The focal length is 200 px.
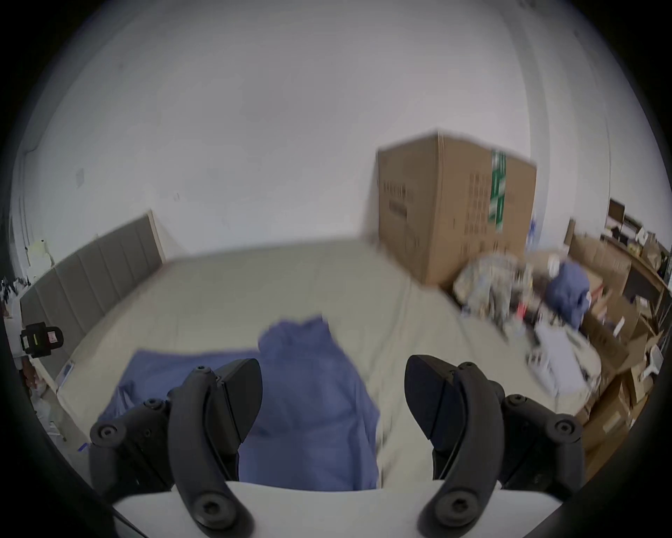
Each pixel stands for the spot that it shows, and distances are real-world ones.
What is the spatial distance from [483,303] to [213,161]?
4.688ft

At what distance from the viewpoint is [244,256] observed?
3.306ft

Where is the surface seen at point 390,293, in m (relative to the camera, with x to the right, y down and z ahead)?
(0.178, 0.079, 0.639)

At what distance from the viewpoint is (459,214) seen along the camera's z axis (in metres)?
0.539

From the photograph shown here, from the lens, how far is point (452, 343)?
0.426 meters

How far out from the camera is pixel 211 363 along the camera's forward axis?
0.397 m

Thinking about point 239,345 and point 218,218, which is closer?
point 239,345

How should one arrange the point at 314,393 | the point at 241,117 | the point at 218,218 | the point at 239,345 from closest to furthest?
1. the point at 314,393
2. the point at 239,345
3. the point at 241,117
4. the point at 218,218

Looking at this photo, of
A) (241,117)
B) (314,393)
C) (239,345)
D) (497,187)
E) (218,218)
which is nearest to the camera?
(314,393)

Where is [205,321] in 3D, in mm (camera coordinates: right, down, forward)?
(-417, 167, 537)

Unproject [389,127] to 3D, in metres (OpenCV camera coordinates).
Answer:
(0.299, -0.793, 0.905)

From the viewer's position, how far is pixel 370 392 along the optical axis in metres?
0.342

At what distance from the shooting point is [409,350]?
429mm

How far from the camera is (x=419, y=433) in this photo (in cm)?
25.2

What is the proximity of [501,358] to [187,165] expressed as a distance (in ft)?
5.420

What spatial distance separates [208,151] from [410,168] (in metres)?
1.085

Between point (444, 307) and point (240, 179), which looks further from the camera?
point (240, 179)

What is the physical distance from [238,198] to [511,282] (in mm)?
1340

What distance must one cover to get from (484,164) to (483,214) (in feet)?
0.563

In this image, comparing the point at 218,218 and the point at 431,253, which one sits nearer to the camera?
the point at 431,253

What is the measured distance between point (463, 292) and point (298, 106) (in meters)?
1.158

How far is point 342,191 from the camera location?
1064mm

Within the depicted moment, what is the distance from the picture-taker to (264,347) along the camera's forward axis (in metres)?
0.454
